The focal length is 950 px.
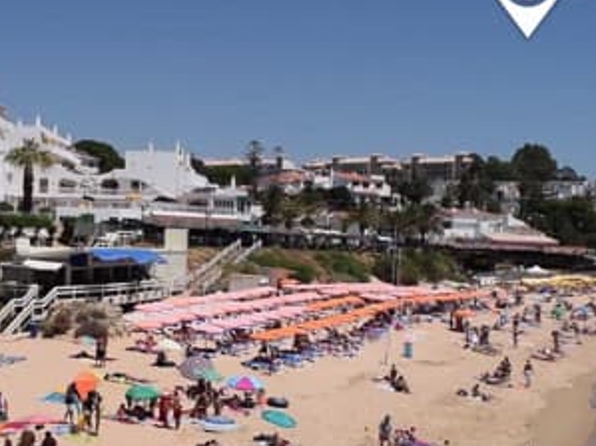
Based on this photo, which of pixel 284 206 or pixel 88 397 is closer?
pixel 88 397

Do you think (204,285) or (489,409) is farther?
(204,285)

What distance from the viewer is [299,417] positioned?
77.6ft

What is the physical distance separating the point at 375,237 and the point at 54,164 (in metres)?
29.8

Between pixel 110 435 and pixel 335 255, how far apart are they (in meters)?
47.3

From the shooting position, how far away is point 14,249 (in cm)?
3893

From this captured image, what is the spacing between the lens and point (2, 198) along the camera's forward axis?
5533 centimetres

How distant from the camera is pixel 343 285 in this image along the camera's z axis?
51652mm

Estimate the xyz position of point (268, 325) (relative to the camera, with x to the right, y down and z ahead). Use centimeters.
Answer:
(-113, 385, 3560)

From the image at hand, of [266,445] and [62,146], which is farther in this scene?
[62,146]

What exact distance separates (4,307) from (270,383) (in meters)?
10.9

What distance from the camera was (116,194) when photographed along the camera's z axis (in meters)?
62.5

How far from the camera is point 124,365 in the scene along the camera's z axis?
89.9 feet

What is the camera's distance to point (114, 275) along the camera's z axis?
129 ft

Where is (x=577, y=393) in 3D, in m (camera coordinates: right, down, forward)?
(9.54, 5.91, 34.06)

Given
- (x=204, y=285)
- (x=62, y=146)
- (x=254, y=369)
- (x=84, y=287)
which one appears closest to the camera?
(x=254, y=369)

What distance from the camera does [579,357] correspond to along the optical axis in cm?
4370

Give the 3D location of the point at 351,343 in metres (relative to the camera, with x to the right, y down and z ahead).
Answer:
(2.03, 4.64, 36.83)

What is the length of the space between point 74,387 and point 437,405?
39.4 feet

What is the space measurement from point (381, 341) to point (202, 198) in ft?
101

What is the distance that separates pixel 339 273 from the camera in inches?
2489

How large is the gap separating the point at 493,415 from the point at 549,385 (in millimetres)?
8090

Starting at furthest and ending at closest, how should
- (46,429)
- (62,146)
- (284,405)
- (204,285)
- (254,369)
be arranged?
1. (62,146)
2. (204,285)
3. (254,369)
4. (284,405)
5. (46,429)
